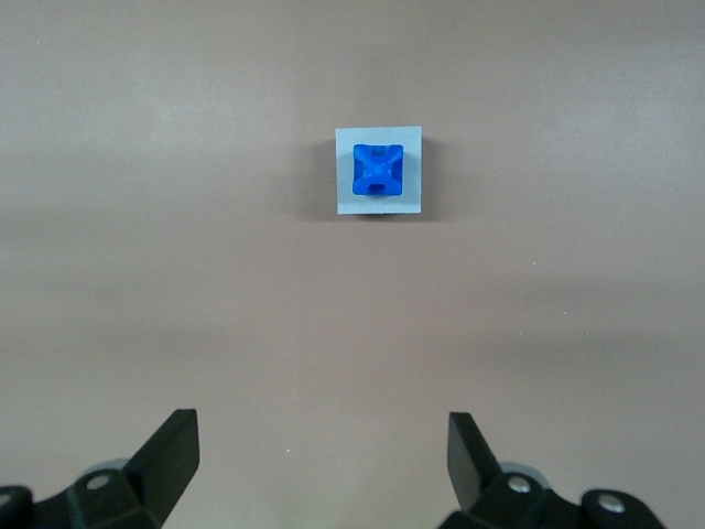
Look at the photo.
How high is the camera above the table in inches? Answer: ~21.5 in.
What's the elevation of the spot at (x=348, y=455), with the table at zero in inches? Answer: ~0.0 in.
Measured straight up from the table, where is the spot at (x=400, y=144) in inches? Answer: ~3.1 in.
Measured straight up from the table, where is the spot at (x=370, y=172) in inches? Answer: ~4.0 in.
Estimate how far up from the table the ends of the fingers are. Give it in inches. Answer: ~15.9 in.
